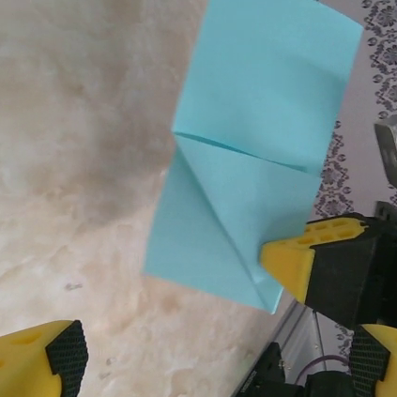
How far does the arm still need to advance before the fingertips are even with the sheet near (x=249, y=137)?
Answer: Approx. 151 millimeters
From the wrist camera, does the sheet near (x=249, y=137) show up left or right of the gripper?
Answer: Right
